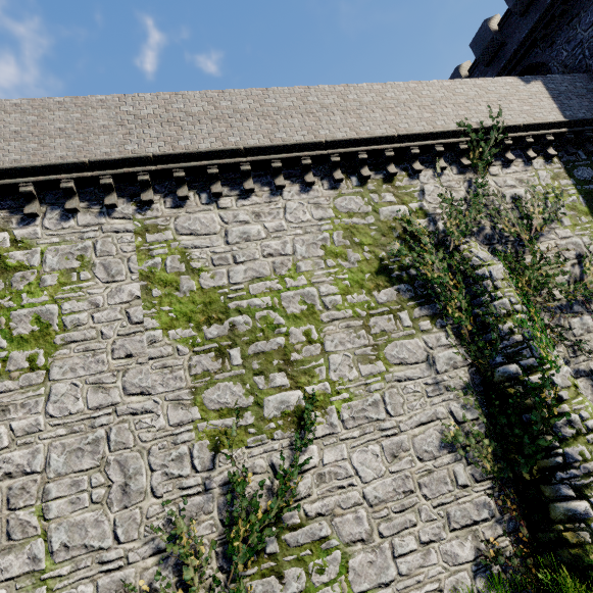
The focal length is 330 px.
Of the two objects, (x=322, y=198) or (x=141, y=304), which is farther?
(x=322, y=198)

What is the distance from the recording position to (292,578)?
7.12 m

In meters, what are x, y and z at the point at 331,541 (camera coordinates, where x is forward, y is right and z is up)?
(7.46, 0.80, -5.63)

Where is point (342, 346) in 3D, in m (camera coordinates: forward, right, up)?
(9.07, 1.28, -1.39)

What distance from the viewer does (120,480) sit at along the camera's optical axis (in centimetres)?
729

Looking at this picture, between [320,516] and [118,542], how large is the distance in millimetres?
4395

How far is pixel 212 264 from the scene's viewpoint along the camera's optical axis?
30.7ft

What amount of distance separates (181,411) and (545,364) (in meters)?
9.58

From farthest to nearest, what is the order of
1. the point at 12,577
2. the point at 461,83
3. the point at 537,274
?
the point at 461,83 > the point at 537,274 > the point at 12,577

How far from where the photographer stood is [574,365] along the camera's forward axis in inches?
390

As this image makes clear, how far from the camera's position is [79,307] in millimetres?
8423

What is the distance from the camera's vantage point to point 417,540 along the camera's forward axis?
771 centimetres

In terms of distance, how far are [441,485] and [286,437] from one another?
4.12 meters

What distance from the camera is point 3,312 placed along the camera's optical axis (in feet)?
26.7

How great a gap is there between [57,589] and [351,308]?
29.3 ft

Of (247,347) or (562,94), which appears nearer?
(247,347)

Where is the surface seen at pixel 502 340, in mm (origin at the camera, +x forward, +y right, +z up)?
(9244, 5860, -1248)

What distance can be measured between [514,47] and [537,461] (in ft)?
65.6

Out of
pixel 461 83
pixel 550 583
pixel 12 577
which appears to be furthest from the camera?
pixel 461 83

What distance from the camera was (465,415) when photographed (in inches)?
351

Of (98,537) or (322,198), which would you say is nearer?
(98,537)

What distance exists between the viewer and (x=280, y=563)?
7174 millimetres

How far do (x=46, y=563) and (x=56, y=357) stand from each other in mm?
4232
